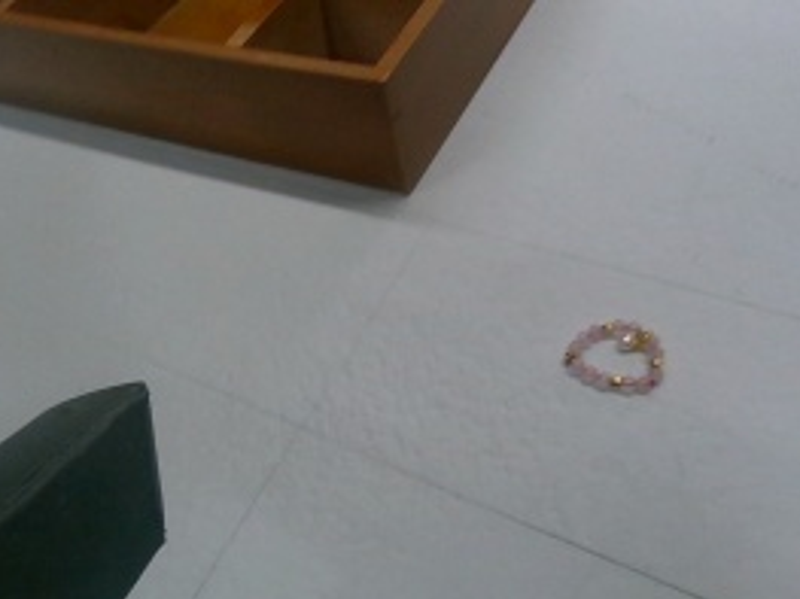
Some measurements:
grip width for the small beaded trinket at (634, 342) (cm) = 3.0
